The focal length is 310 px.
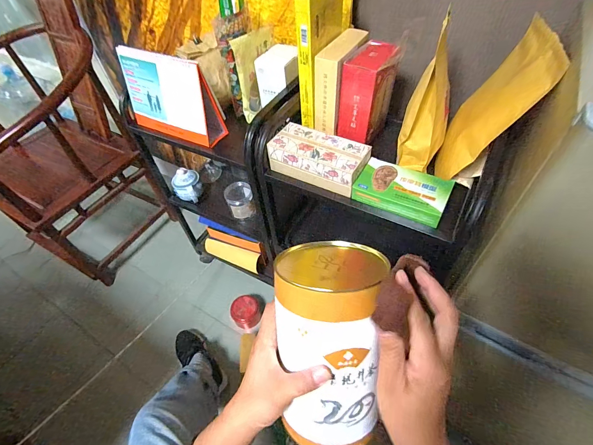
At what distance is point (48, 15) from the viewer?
3.444 ft

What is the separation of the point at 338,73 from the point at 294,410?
56.8cm

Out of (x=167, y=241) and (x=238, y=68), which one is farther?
(x=167, y=241)

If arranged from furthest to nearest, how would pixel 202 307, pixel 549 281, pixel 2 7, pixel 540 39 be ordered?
1. pixel 2 7
2. pixel 202 307
3. pixel 549 281
4. pixel 540 39

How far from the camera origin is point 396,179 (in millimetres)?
587

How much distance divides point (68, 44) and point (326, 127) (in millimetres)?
1056

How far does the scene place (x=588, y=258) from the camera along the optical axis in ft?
2.629

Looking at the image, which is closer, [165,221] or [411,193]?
[411,193]

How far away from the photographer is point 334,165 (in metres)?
0.588

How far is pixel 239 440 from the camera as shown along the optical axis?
302 mm

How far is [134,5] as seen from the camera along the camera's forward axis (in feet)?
3.429

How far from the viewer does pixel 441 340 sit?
26.8cm

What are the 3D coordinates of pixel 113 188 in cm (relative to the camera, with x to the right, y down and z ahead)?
(-69.9, -13.1, 118.1)

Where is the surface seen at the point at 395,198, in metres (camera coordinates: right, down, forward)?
(0.183, -0.045, 0.572)

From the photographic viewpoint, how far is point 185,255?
1410 mm

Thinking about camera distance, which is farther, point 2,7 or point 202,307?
point 2,7

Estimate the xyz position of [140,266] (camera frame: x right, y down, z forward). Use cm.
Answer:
(-69.2, 19.6, 137.0)

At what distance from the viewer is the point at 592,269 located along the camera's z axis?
0.793 metres

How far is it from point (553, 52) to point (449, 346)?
0.471 m

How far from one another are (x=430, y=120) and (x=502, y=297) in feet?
2.096

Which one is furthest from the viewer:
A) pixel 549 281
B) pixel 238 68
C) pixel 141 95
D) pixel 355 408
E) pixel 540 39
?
pixel 549 281

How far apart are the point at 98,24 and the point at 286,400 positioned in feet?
4.947

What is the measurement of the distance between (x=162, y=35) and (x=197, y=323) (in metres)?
1.057
